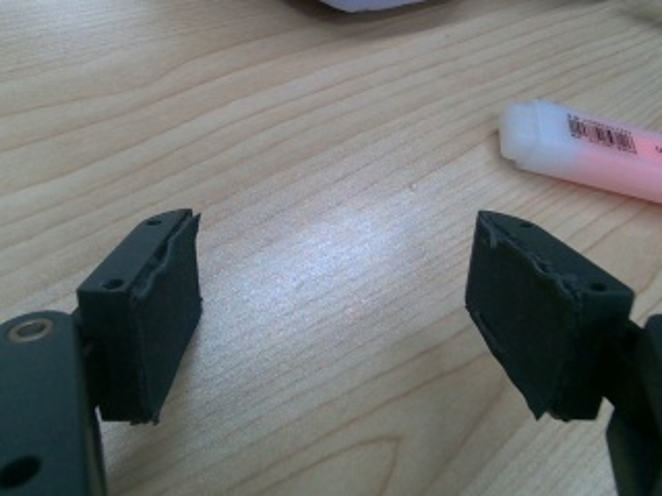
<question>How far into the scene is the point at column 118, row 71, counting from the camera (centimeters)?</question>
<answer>13.6 cm or so.</answer>
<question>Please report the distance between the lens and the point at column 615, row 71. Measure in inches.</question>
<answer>Roughly 7.9 in from the viewpoint.</answer>
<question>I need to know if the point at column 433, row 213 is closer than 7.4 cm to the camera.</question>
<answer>no</answer>
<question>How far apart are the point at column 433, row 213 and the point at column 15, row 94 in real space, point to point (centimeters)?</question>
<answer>Best guess: 12.6 cm.</answer>
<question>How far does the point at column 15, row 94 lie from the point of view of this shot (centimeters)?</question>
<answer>The point at column 15, row 94 sits about 12.3 cm away.</answer>
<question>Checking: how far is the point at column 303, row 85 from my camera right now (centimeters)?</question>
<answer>15.1 cm from the camera.</answer>
